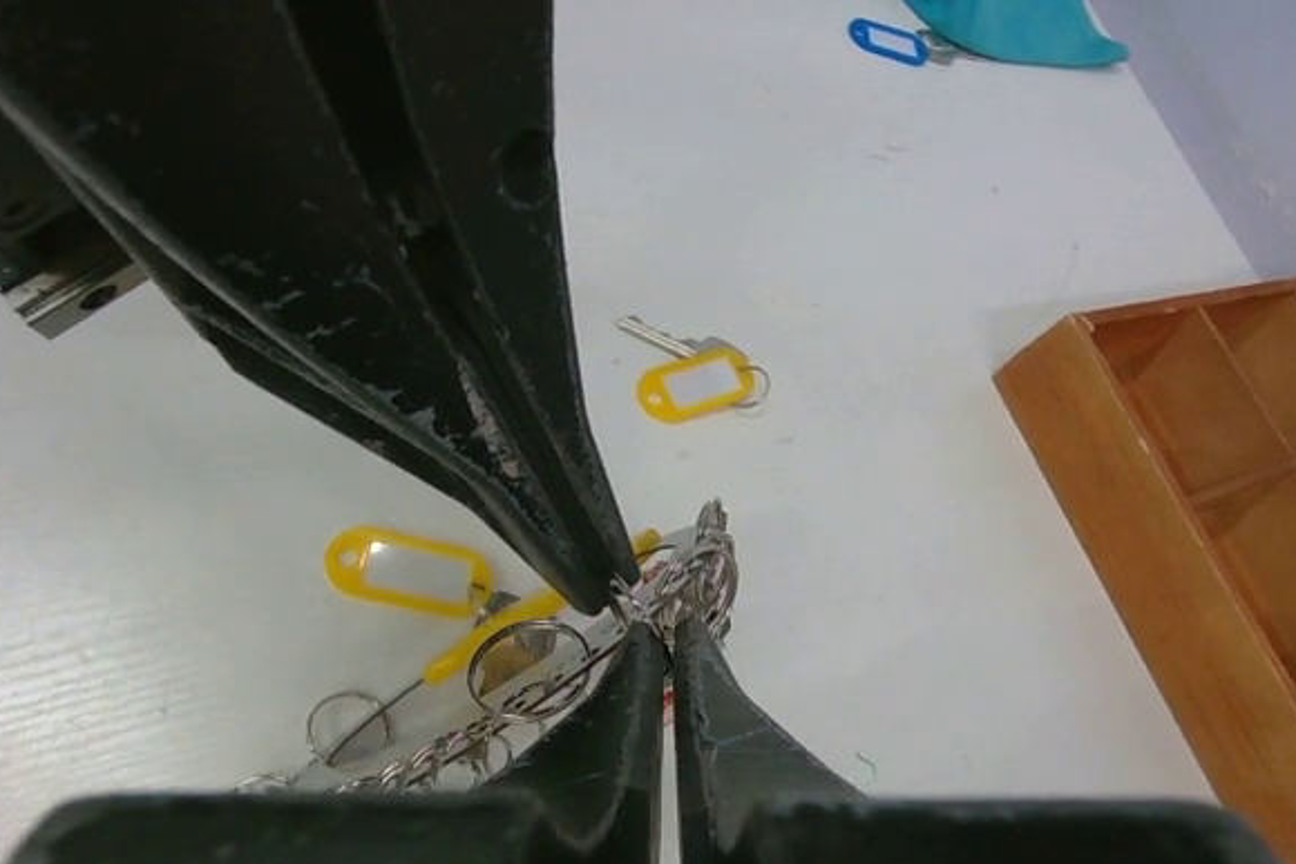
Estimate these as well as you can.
- Please report the distance between the lens and the yellow-tagged key at <392, 568>.
1: 175 millimetres
2: 381 millimetres
3: 258 millimetres
4: 118 millimetres
- 3
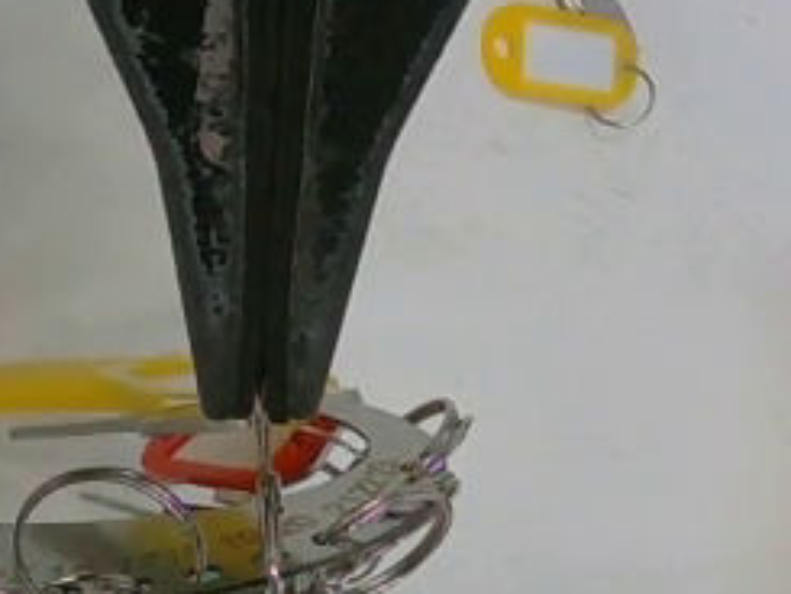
- Please report the distance between the lens and the yellow-tagged key at <547, 53>.
1: 311 millimetres
2: 154 millimetres
3: 1261 millimetres
4: 626 millimetres
- 1
